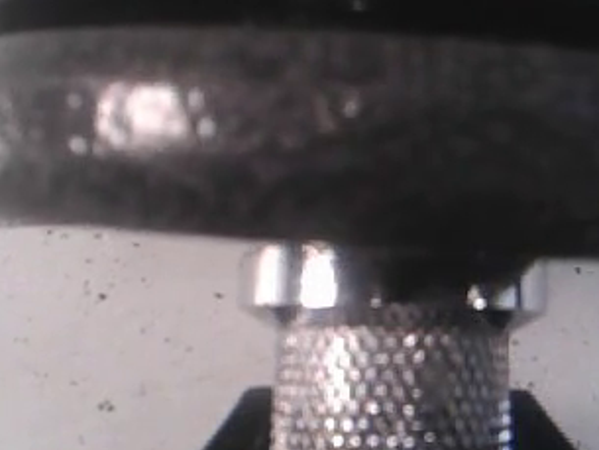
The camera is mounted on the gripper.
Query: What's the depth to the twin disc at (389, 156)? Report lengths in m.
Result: 0.059 m
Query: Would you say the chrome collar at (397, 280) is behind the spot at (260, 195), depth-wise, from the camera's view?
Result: Yep
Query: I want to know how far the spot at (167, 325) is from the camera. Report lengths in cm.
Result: 13.4 cm
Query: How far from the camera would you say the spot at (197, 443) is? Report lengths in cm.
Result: 13.1 cm
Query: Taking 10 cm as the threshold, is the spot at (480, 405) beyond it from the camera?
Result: Nope
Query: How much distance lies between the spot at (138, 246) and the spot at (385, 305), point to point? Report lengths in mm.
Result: 62 mm
